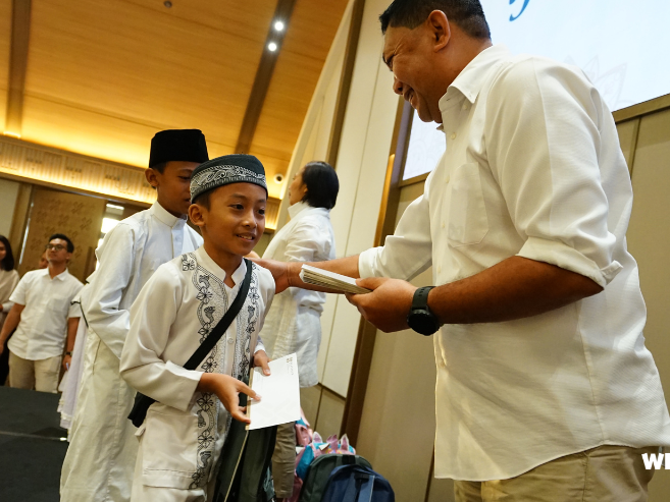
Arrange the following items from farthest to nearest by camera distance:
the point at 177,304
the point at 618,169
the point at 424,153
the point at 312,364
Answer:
the point at 424,153 > the point at 312,364 > the point at 177,304 > the point at 618,169

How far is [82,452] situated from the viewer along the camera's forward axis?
1753mm

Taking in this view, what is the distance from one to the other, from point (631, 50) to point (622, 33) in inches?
3.4

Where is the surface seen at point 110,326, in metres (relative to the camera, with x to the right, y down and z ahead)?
(-0.73, 0.24, 1.83)

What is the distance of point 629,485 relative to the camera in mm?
789

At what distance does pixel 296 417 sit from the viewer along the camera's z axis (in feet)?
3.96

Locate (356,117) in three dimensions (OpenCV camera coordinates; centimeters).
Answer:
(19, -122, 529)

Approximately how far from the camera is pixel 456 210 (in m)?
0.95

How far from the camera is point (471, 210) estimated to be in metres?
0.93

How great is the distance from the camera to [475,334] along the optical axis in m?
0.89

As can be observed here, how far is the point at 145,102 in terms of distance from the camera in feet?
24.3

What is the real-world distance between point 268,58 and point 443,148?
4327 mm

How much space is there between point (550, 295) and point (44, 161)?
8024 millimetres

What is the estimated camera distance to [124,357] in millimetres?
1435

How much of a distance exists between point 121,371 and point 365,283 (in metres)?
0.75

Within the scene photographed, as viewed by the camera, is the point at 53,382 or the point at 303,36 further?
the point at 303,36

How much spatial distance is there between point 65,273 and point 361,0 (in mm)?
3926

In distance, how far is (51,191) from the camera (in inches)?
298

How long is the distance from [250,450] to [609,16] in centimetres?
194

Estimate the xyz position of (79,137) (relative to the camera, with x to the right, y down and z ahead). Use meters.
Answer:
(-3.43, -1.51, 7.67)

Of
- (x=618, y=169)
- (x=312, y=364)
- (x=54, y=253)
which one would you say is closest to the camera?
(x=618, y=169)

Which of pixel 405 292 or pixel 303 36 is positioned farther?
pixel 303 36

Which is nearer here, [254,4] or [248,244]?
[248,244]
